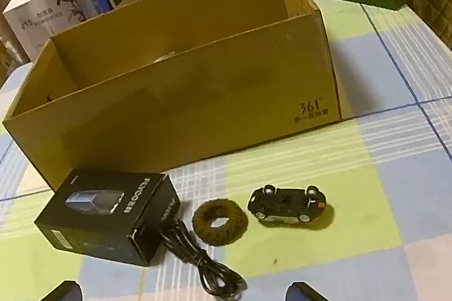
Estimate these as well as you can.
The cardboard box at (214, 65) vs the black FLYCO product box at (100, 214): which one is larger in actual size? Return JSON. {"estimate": "cardboard box"}
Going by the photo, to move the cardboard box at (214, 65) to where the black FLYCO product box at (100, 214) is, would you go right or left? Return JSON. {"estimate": "left"}
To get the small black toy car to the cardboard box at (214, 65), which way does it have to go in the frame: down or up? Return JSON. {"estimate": "up"}
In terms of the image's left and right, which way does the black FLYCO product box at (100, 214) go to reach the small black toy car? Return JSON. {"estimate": "right"}
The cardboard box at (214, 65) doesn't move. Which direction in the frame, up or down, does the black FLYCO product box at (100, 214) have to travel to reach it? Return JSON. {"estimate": "up"}
